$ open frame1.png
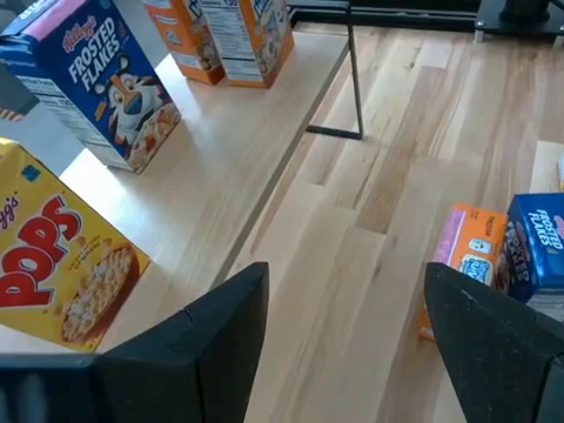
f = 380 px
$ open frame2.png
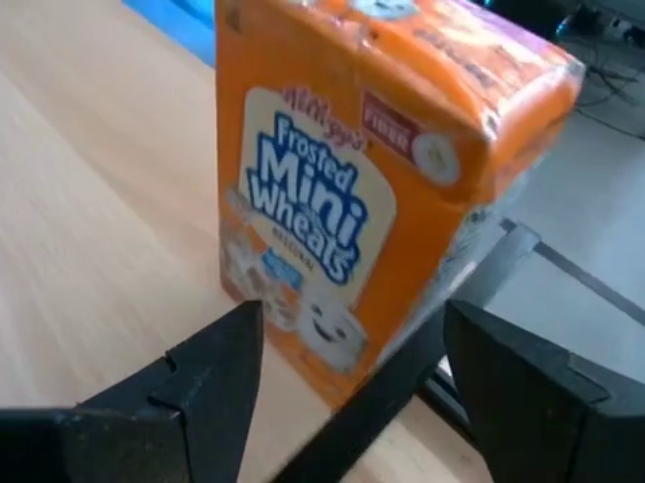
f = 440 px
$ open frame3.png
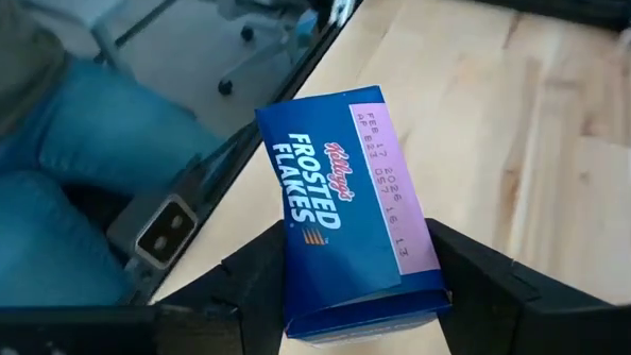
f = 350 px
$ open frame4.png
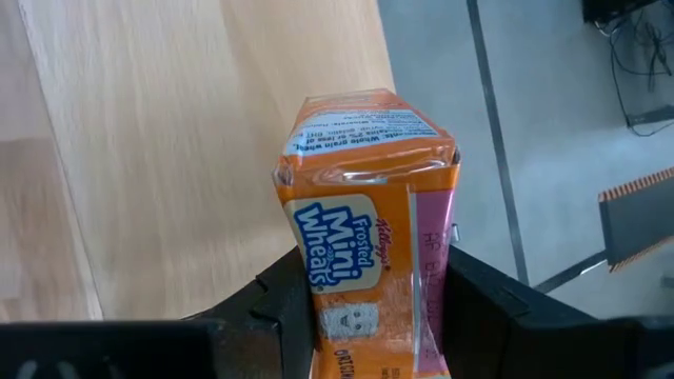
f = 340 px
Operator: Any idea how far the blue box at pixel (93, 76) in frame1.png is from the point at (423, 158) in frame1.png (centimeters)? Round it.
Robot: 35 centimetres
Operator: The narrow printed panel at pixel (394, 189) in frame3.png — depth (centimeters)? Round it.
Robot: 9 centimetres
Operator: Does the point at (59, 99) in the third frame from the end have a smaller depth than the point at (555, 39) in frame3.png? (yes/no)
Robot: Yes
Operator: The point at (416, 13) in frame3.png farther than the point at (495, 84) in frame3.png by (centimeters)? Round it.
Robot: 8 centimetres
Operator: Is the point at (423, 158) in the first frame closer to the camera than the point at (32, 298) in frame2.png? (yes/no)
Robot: No
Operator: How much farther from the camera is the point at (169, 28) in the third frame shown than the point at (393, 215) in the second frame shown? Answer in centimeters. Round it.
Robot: 178 centimetres
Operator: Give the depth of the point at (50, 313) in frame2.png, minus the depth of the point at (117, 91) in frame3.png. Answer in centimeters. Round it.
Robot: -45 centimetres
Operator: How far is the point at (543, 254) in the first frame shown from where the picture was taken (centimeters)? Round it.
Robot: 23 centimetres
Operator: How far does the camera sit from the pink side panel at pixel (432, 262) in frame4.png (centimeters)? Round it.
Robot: 8 centimetres
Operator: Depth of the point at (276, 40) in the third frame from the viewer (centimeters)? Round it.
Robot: 170 centimetres
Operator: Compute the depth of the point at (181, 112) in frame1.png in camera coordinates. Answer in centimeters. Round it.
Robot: 37 centimetres
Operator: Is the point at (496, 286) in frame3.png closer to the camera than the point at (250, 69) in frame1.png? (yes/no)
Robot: Yes
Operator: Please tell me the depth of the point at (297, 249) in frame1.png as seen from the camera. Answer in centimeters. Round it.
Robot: 43 centimetres
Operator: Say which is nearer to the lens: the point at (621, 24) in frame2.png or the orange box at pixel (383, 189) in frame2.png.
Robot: The orange box at pixel (383, 189) in frame2.png
